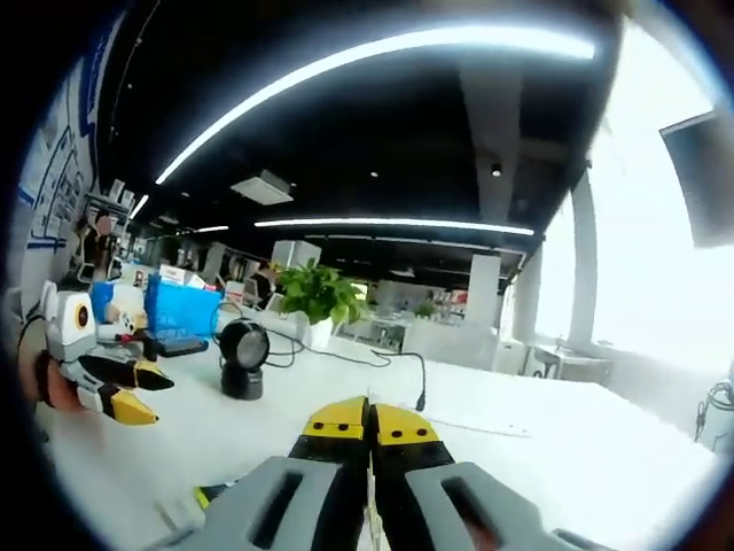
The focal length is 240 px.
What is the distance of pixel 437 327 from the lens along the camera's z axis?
45.27 inches

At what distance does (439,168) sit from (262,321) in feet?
8.792

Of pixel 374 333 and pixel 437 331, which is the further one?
pixel 374 333

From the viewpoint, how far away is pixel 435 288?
5624mm

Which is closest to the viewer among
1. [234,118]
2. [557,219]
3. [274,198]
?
[234,118]

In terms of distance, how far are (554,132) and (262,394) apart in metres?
2.863

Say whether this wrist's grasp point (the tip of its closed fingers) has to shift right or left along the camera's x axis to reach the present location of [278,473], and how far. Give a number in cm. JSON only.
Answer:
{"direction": "left", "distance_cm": 4.1}

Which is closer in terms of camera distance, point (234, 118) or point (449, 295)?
point (234, 118)

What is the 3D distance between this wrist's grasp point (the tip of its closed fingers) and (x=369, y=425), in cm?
3.7

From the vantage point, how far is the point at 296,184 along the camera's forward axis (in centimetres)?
362.2

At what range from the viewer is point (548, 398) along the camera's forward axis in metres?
0.540

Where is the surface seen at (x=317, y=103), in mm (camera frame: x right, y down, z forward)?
(-678, -1870, 1967)

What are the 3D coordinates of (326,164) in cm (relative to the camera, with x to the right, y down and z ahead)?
(-77.8, -165.2, 305.1)

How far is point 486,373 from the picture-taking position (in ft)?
2.786

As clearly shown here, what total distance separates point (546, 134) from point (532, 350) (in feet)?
7.298

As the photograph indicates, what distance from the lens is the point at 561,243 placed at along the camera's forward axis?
2640mm

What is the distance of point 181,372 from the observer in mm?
321

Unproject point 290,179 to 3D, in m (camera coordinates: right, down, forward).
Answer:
(-1.487, -1.685, 3.514)

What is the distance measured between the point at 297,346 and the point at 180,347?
0.445 metres

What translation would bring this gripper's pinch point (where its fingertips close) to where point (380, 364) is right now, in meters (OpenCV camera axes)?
(-0.017, 0.221, 0.669)

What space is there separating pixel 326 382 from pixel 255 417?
0.244m

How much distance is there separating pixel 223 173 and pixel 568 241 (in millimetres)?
5431

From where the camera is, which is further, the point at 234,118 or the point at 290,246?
the point at 290,246

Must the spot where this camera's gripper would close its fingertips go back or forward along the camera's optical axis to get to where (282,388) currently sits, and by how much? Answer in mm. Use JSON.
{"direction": "forward", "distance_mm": 300}

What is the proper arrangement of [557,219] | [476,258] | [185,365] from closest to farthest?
[185,365]
[557,219]
[476,258]

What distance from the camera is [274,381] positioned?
0.449m

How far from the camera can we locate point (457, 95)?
164.1 cm
